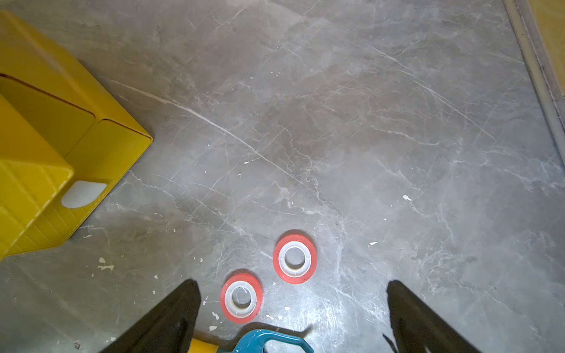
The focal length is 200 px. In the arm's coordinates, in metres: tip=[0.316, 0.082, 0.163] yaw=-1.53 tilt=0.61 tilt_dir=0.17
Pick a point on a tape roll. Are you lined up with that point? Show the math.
Tape roll: pixel (295, 276)
Going straight down, the gripper lands at: (300, 239)
Gap right in the picture ≈ -0.007 m
Gap up in the picture ≈ -0.040 m
Picture right, in the arm's axes = (cos(yaw), sin(yaw)) = (cos(-1.53), sin(-1.53)) = (0.041, -0.999)
Picture up, in the arm's axes = (-sin(yaw), cos(yaw)) = (0.999, 0.041)
Move = gap right * picture right + gap up * picture up = -0.007 * (0.041, -0.999) + (-0.040) * (0.999, 0.041) = (-0.040, 0.005) m
Goal = tip + move = (0.316, 0.082) + (-0.040, 0.005) = (0.276, 0.087) m
Length of the move = sqrt((-0.040)^2 + 0.005^2) = 0.040 m
Lined up (within 0.02 m)? 0.040 >= 0.02, so no
